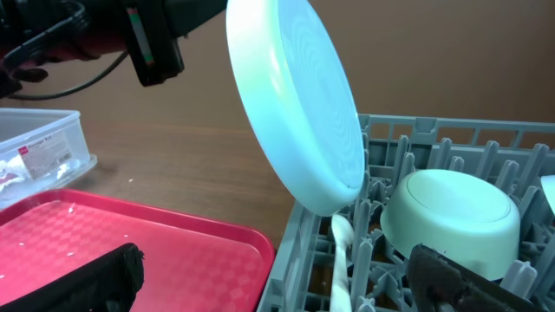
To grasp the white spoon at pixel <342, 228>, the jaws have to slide right.
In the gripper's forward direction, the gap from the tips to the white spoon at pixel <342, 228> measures 176 mm.
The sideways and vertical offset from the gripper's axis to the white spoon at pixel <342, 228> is 73 mm right and 131 mm down.
